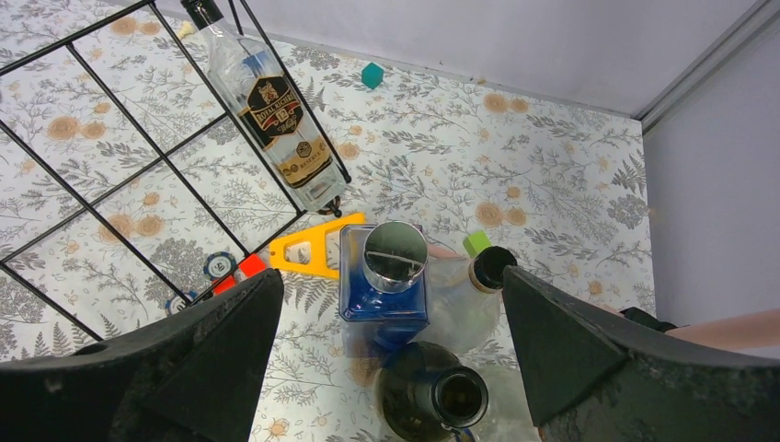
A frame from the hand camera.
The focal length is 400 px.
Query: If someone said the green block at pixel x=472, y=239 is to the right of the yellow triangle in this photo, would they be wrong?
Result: No
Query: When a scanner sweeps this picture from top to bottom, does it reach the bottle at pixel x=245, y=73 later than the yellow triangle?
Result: No
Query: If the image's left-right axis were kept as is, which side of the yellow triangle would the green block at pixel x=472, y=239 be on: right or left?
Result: Right
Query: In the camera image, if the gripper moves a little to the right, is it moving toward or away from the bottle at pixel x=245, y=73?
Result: Away from
